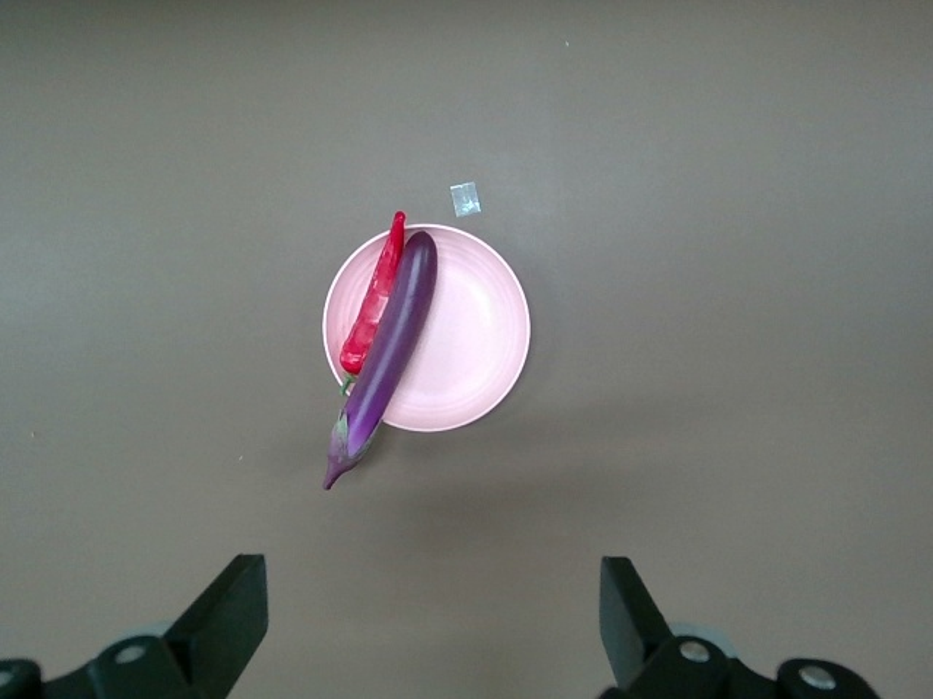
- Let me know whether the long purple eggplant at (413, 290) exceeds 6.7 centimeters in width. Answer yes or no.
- no
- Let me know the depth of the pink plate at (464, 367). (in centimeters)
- 55.3 centimeters
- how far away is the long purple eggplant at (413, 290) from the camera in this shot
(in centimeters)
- 51.1 centimeters
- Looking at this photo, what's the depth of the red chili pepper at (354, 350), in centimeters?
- 53.4 centimeters
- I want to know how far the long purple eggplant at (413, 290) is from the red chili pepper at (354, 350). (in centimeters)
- 8.2 centimeters
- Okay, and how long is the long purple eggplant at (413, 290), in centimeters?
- 23.5 centimeters
